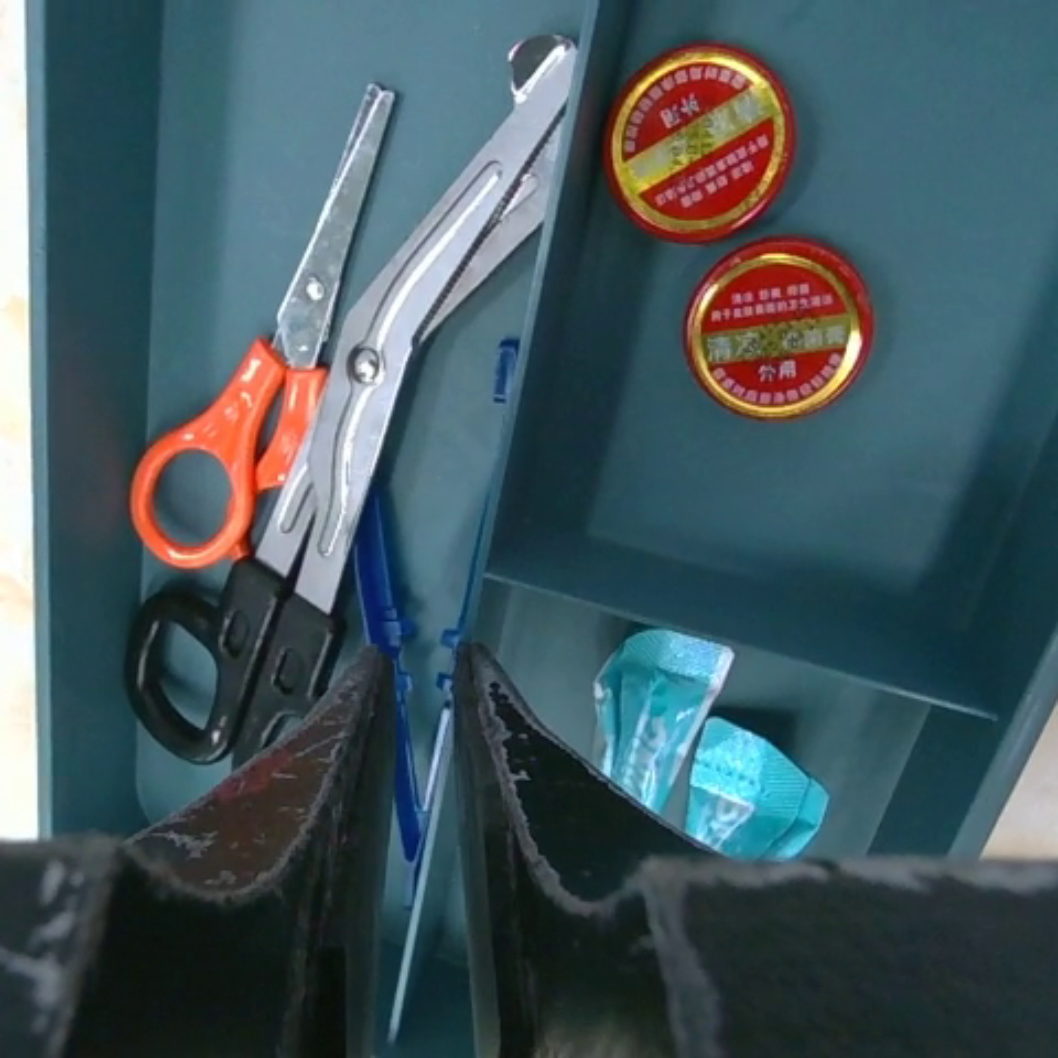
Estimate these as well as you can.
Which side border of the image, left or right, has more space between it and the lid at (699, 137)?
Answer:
left
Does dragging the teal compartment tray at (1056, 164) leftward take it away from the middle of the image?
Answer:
no
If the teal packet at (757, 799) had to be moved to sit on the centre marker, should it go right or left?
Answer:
left
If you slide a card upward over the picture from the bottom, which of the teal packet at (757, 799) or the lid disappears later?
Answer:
the lid
